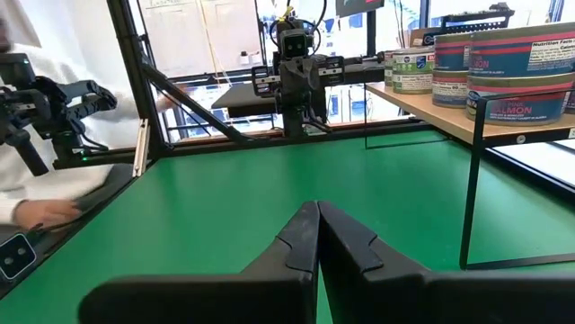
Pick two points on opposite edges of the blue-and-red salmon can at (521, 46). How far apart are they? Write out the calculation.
Actual span ≈ 4.1 cm
Endpoints: (520, 28), (523, 76)
Span in pixels = √((523 - 520)² + (76 - 28)²) = 48 px
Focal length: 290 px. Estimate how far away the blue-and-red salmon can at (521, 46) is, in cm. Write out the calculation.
Depth = focal length · actual span / span in pixels = 290 · 4.1 / 48 = 24.8 cm
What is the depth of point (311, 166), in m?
0.621
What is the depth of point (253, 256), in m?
0.352
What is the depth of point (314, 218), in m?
0.087
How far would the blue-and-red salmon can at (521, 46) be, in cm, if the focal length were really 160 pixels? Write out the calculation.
Depth = focal length · actual span / span in pixels = 160 · 4.1 / 48 = 13.7 cm
